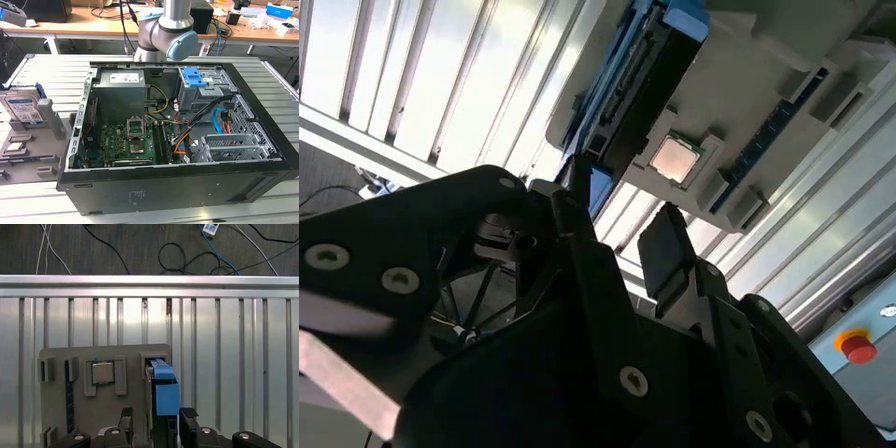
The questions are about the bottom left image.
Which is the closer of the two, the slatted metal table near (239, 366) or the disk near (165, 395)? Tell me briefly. Should be the disk.
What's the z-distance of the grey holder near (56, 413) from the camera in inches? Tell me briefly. Roughly 13 inches.
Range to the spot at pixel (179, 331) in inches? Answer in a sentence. That's 13 inches.
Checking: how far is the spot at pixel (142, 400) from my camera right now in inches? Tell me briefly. Approximately 13 inches.
